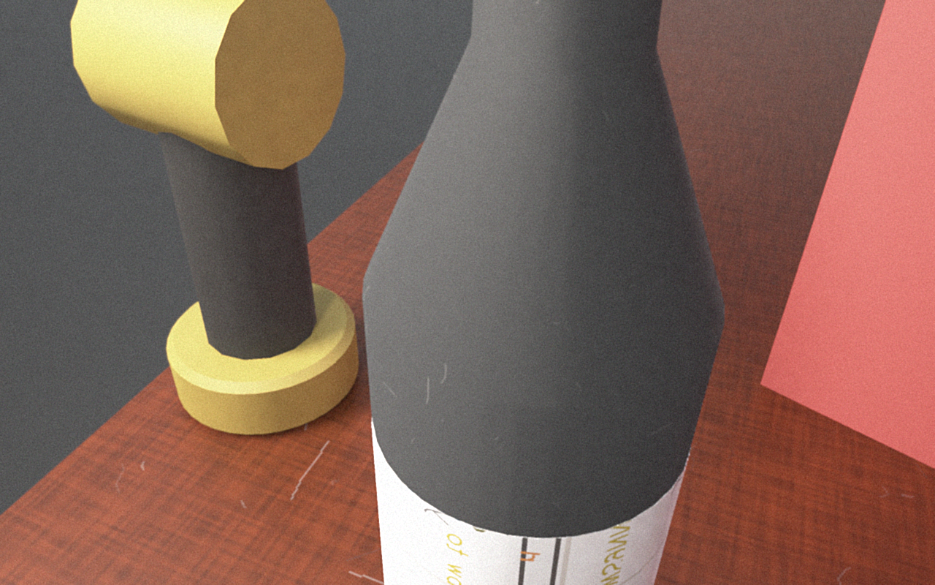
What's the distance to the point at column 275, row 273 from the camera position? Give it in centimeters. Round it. 34 centimeters
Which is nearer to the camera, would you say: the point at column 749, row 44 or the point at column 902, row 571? The point at column 902, row 571
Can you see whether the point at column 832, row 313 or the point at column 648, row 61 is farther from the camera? The point at column 832, row 313
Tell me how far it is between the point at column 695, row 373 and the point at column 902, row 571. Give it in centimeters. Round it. 25 centimeters
